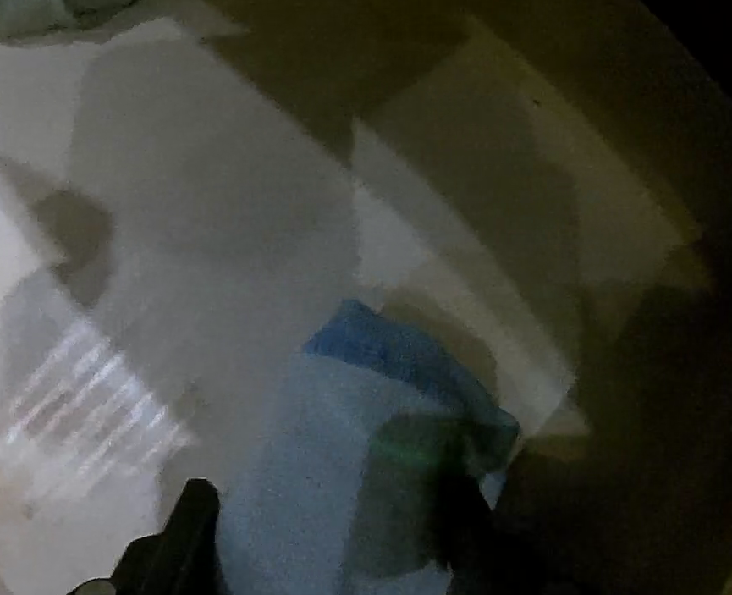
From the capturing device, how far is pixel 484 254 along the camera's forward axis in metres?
0.168

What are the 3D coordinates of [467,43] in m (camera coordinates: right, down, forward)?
(0.042, -0.103, 0.190)

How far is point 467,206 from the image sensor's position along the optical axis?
17.1 centimetres

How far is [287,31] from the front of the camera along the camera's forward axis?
6.97 inches

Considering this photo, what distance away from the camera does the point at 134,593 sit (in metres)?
0.067

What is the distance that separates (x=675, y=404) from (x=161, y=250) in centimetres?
18.7

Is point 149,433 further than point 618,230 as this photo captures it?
No

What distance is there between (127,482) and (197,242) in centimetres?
7.4

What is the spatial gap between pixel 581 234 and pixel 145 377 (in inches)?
6.08

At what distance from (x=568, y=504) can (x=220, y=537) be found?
11.6 cm

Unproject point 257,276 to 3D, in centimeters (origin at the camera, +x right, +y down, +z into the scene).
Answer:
(-3.2, -0.7, 15.3)

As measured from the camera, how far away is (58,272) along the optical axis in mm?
142

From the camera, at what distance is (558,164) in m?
0.183

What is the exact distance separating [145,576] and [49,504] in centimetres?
7.9

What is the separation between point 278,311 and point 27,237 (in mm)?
88

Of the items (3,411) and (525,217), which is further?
(525,217)

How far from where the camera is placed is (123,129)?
0.516ft

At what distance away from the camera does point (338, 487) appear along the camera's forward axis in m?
0.089

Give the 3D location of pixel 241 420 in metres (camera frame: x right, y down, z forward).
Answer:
(-0.035, 0.035, 0.142)

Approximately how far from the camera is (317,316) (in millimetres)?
153

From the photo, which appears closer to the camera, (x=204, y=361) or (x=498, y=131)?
(x=204, y=361)
